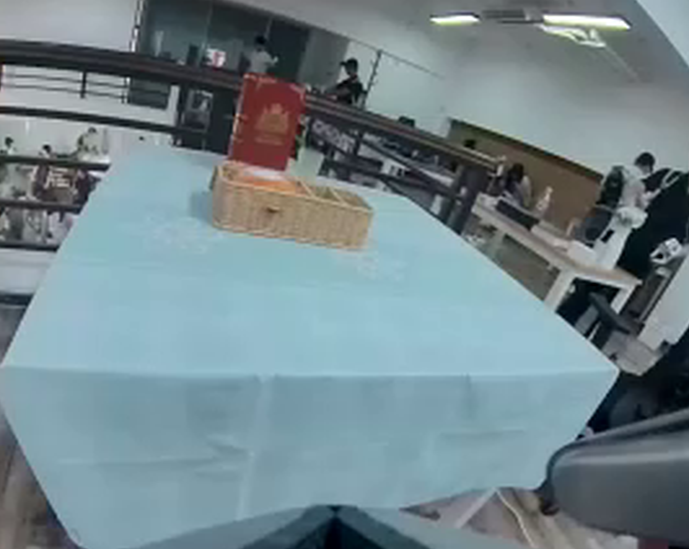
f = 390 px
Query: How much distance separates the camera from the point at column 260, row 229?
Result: About 712 millimeters.
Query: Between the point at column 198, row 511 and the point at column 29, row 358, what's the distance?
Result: About 314 millimeters.
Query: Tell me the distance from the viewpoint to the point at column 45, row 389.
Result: About 308 millimeters.
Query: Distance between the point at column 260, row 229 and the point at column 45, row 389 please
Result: About 466 millimeters.
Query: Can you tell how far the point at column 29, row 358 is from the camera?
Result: About 300 millimeters.
